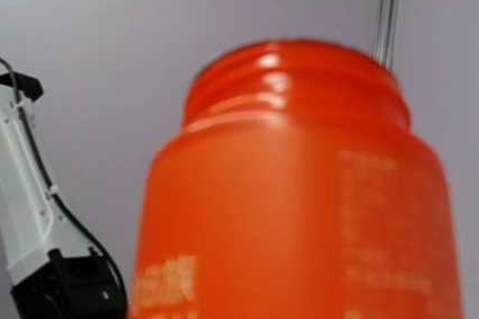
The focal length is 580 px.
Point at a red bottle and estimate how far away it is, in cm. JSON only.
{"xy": [299, 266], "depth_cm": 6.5}
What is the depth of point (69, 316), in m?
0.404
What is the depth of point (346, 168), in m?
0.072
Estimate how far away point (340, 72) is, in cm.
8.8
